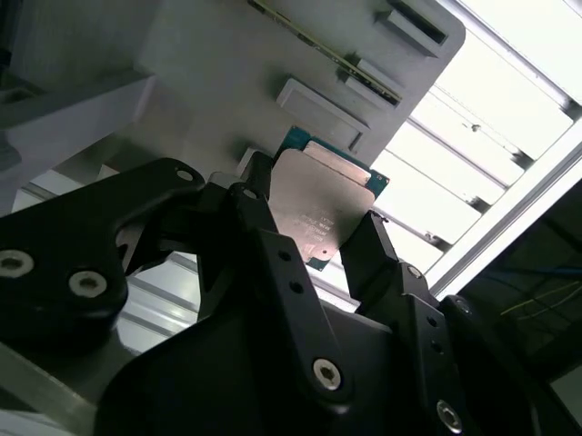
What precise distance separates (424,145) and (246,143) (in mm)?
116

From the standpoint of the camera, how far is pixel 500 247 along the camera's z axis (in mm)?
269

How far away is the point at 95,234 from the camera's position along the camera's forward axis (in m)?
0.072

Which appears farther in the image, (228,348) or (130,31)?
(130,31)

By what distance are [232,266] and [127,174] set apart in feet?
0.120

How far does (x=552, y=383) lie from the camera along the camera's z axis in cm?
112.9

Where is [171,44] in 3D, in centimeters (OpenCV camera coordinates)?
(-6.7, -9.7, 20.3)

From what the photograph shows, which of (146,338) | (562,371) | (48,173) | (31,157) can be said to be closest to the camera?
(31,157)

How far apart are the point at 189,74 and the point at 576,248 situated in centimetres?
141.8

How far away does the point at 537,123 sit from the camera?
229mm

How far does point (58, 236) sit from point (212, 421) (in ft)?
0.144

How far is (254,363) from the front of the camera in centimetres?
6.8

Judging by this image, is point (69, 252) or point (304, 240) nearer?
point (69, 252)

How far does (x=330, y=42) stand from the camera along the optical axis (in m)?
0.201

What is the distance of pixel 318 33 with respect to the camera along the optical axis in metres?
0.199

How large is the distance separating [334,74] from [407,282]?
0.142 metres

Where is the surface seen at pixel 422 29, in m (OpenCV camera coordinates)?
(0.067, -0.095, 0.181)

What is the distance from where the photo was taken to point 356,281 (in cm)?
13.5

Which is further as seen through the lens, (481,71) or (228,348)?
(481,71)

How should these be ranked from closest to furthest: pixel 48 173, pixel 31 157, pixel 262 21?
pixel 31 157 → pixel 262 21 → pixel 48 173

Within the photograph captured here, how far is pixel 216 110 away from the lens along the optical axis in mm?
219

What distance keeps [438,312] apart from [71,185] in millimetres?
249

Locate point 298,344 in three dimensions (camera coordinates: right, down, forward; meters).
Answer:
(0.002, 0.023, 0.063)
